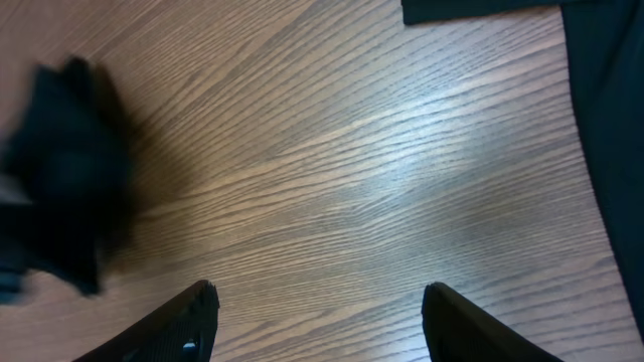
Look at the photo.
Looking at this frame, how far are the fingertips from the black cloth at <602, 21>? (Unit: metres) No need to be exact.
~0.27m
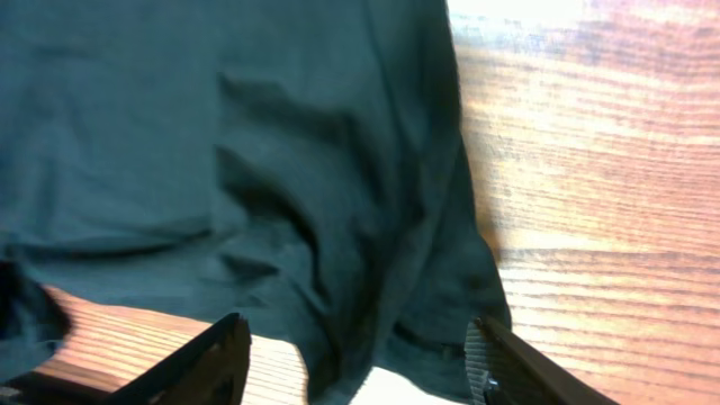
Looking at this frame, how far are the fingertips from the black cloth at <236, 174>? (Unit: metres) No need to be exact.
~0.13m
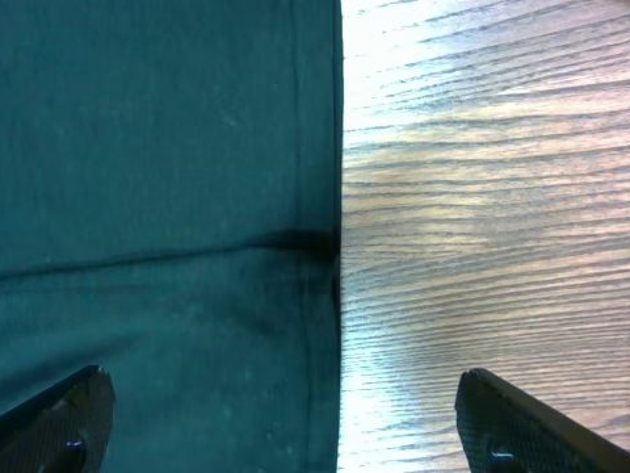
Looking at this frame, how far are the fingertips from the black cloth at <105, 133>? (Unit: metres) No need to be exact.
~0.17m
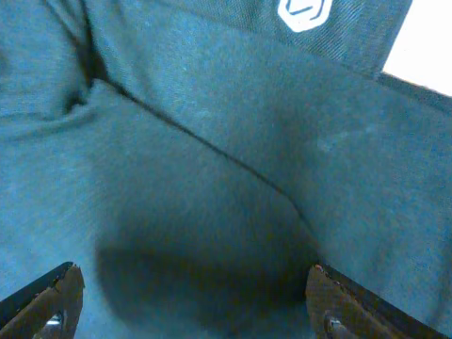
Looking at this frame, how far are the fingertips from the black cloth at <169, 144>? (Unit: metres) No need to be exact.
~0.05m
